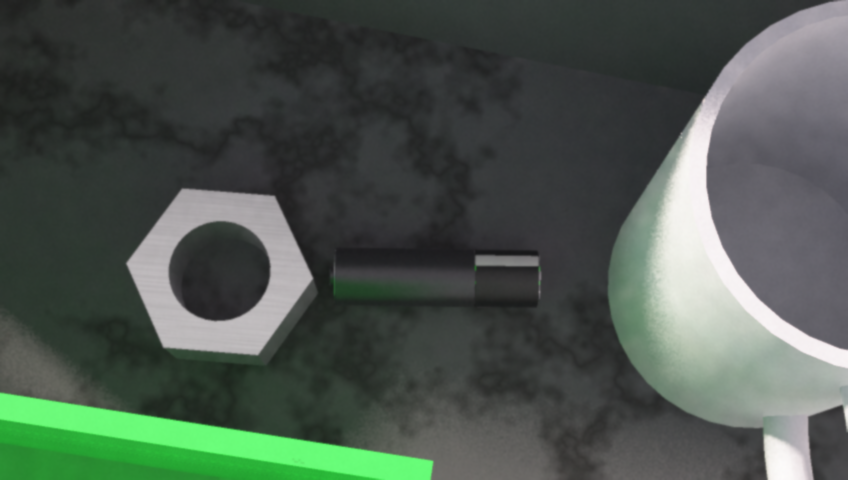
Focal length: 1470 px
How far away from the viewer does the nut near (196,232) sit?
(A) 0.630 m (B) 0.356 m (C) 1.977 m (D) 1.116 m
(B) 0.356 m

The spot at pixel (766,330) — depth?
(A) 0.118 m (B) 0.175 m (C) 0.383 m (D) 0.259 m
(D) 0.259 m

What's the camera's distance to the spot at pixel (776,73)?
(A) 0.298 m (B) 0.477 m (C) 0.186 m
(A) 0.298 m

Estimate how far from the lens the spot at pixel (830,307) is.
(A) 0.185 m (B) 0.366 m (C) 0.515 m (D) 0.260 m
(B) 0.366 m

